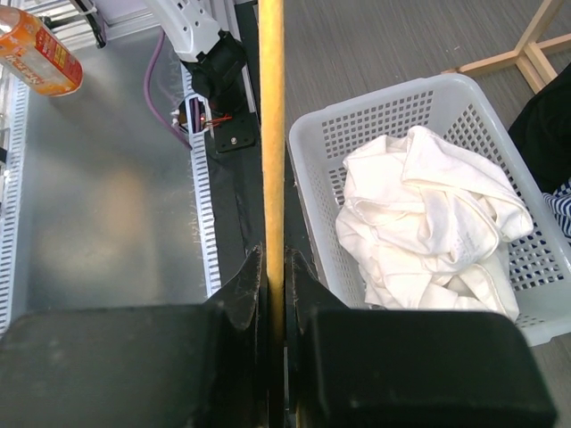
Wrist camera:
camera-to-spot at pixel (x=400, y=307) distance: 0.419 m.
distance the orange bottle located at (x=36, y=49) to the yellow bar located at (x=271, y=107): 0.728 m.
the yellow bar located at (x=271, y=107) distance to camera: 0.086 m.
depth reading for the orange bottle located at (x=36, y=49): 0.607 m.
